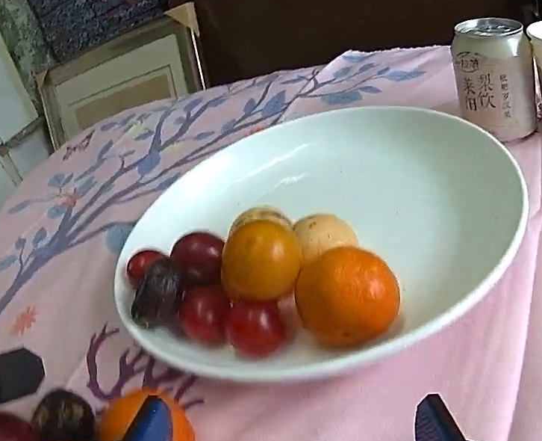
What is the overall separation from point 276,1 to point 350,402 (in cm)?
110.4

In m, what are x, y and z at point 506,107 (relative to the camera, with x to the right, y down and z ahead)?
(0.172, -0.089, 0.304)

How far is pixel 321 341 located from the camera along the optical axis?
21.3 centimetres

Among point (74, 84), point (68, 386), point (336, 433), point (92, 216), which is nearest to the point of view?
point (336, 433)

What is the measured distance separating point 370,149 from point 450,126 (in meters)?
0.067

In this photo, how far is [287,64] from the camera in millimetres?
1172

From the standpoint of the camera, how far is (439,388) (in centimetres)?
18.3

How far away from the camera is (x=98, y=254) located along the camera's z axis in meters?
0.379

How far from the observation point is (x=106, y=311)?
1.017 ft

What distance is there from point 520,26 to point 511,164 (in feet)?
0.432

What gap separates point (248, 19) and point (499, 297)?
110.5 cm

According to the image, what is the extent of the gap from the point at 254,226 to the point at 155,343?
0.253 ft

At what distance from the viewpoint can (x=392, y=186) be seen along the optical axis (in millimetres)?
312

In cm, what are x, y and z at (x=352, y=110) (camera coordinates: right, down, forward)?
(6.5, -9.0, 36.5)

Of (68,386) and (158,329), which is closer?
(158,329)

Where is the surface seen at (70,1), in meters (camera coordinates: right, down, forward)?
(-0.685, -0.769, 1.348)

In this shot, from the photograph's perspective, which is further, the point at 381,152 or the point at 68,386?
the point at 381,152

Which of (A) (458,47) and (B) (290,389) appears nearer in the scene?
(B) (290,389)

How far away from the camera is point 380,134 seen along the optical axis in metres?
0.347

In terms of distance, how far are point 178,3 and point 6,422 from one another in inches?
48.26

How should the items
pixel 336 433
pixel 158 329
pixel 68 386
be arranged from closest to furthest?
pixel 336 433 → pixel 158 329 → pixel 68 386

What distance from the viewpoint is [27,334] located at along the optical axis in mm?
322

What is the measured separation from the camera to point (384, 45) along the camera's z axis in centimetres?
105.4
